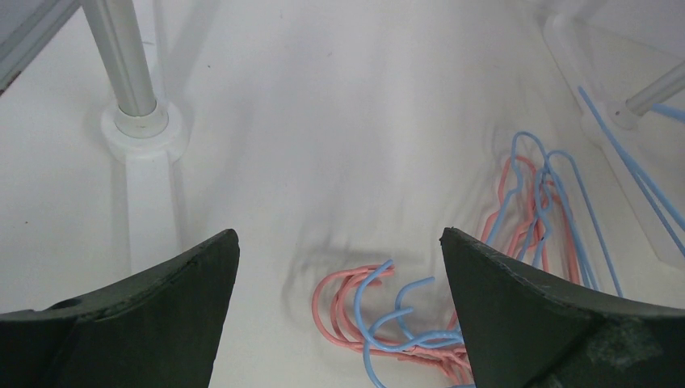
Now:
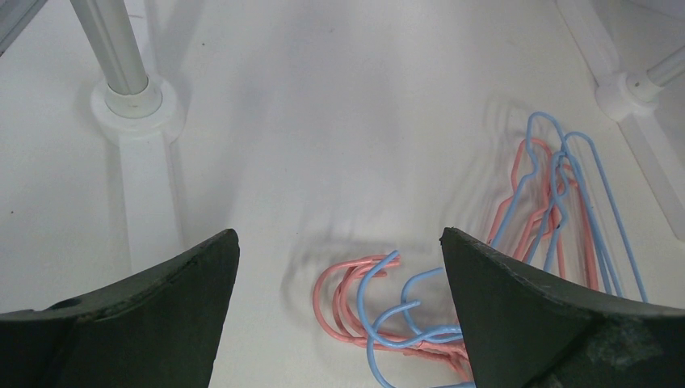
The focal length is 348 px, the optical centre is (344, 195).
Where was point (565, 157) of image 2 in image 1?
[548, 174]
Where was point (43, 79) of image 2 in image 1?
[58, 99]
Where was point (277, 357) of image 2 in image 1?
[277, 362]
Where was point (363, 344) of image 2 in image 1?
[360, 349]
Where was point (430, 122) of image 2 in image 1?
[420, 140]
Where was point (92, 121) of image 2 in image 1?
[103, 138]
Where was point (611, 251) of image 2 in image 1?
[593, 262]
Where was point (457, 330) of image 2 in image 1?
[449, 335]
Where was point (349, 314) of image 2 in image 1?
[346, 321]
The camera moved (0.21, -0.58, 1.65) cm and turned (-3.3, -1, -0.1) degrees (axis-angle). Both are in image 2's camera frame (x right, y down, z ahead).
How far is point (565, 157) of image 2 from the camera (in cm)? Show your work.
Same point in image 1: (548, 174)
Lens distortion: small
Corrected for the turn = (548, 174) rotated by (3.3, 1, 0.1) degrees = (557, 154)
Parallax in x = 557 - 565 = -8 px, too small to triangulate
Depth ≈ 36.2 cm
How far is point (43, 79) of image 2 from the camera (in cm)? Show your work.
Same point in image 1: (58, 99)
Lens distortion: small
Corrected for the turn = (58, 99) rotated by (3.3, 1, 0.1) degrees = (63, 78)
Parallax in x = 63 - 43 = 20 px
Pixels from centre = 63 - 344 = -281 px
Depth = (focal length * move right - pixels from centre * move ahead) / parallax = (348 * 0.21 - (-281) * 1.65) / 20 = (73.08 - (-463.65)) / 20 = 536.73 / 20 = 26.8 cm
